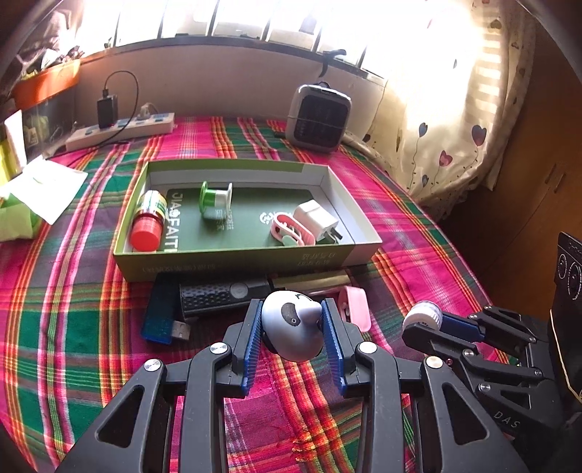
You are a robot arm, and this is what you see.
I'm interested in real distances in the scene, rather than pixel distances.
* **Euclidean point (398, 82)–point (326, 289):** 638mm
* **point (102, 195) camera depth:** 203mm
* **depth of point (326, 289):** 191mm
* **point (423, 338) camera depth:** 118mm
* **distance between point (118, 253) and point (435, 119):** 732mm
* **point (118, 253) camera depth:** 127mm
